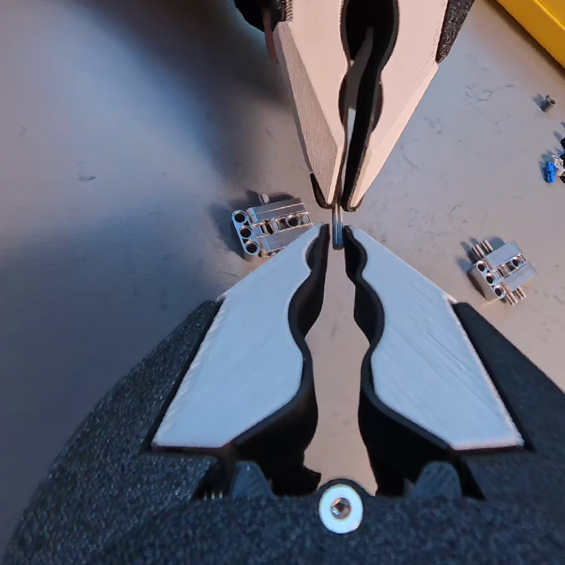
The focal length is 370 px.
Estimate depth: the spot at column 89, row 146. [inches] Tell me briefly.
From the lens, the spot at column 89, row 146 is about 7.3 inches away.
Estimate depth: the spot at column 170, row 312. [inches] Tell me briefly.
From the lens, the spot at column 170, row 312 is about 6.5 inches away.
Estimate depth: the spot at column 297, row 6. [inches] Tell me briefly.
From the lens, the spot at column 297, row 6 is about 4.8 inches away.
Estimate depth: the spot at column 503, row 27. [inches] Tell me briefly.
From the lens, the spot at column 503, row 27 is about 11.6 inches away.
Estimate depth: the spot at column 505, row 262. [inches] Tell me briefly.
From the lens, the spot at column 505, row 262 is about 7.7 inches away.
